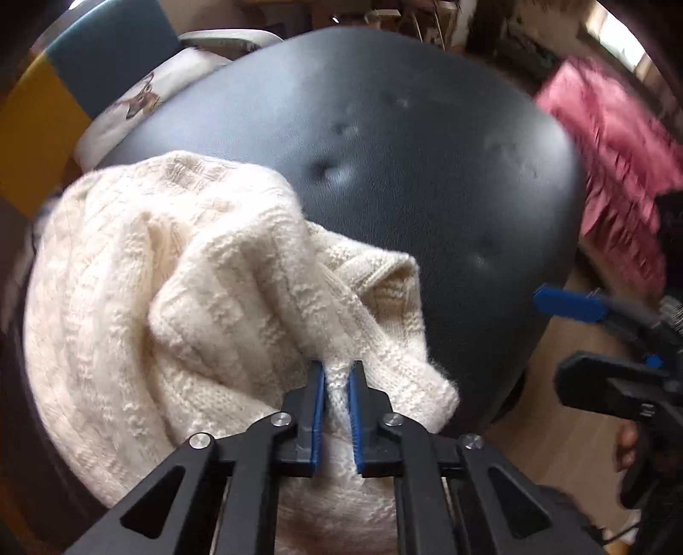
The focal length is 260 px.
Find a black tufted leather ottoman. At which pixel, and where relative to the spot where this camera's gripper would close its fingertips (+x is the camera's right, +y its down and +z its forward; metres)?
[406, 171], offset (0.057, -0.137, 0.060)

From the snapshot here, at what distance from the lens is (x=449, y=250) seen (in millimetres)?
173

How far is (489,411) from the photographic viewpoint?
14.8 cm

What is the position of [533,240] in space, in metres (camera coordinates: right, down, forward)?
(0.168, -0.049, 0.175)

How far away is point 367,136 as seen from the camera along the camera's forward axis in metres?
0.202

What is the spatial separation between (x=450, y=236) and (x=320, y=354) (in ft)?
0.430

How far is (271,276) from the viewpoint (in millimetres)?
104

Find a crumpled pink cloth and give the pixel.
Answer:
(619, 162)

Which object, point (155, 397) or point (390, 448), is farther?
point (155, 397)

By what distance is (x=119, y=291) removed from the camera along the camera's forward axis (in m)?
0.090

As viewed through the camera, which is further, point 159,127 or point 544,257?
point 159,127

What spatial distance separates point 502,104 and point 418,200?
0.792 feet

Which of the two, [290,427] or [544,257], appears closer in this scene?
[290,427]

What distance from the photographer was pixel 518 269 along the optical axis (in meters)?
0.170

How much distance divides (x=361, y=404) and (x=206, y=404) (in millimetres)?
59

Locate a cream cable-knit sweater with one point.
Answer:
(179, 278)

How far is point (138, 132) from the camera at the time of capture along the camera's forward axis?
22.6 cm

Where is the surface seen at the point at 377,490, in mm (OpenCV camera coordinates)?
(16, 75, 81)

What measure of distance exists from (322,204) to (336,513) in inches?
7.39

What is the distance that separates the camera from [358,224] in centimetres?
18.0
